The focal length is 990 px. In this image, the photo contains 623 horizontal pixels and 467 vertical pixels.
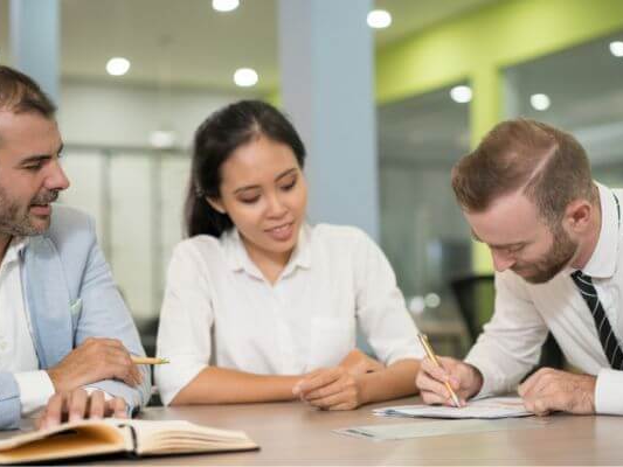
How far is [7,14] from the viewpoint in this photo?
227 inches

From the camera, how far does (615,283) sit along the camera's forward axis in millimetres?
2093

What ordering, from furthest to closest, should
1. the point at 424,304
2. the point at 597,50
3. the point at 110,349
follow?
the point at 424,304, the point at 597,50, the point at 110,349

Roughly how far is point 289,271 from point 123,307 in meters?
0.50

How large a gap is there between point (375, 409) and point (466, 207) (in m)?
0.47

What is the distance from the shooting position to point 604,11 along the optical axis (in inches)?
285

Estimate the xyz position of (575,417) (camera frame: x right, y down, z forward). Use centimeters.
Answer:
(51, 35, 190)

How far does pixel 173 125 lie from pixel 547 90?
3639 millimetres

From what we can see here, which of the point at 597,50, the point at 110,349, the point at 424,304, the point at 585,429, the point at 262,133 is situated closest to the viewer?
the point at 585,429

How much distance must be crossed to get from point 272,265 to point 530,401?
0.97 meters

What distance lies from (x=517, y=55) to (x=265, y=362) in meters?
6.06

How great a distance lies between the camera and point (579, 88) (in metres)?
7.69

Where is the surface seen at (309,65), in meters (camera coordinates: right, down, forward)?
(-0.01, -0.53, 3.14)

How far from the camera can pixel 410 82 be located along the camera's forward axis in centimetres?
951

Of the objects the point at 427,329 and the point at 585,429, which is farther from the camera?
the point at 427,329

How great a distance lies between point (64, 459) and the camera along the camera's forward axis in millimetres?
1390

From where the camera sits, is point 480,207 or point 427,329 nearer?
point 480,207

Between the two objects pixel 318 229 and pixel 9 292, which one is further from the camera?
pixel 318 229

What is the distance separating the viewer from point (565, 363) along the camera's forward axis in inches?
158

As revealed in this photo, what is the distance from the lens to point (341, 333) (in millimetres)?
2639

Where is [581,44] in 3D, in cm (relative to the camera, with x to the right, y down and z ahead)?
(204, -143, 751)

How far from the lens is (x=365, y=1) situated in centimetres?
322

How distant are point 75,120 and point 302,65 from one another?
6.99m
